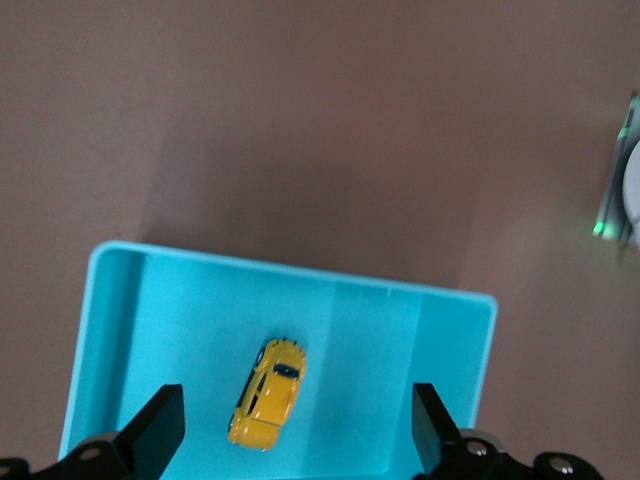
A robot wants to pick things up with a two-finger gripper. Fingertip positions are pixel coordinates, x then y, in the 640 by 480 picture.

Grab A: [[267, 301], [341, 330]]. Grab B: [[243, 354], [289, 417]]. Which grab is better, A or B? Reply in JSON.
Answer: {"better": "B", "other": "misses"}

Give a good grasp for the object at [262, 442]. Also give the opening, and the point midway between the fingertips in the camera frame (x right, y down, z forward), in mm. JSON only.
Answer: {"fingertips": [[222, 388], [306, 391]], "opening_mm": 82, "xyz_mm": [-54, 138, 364]}

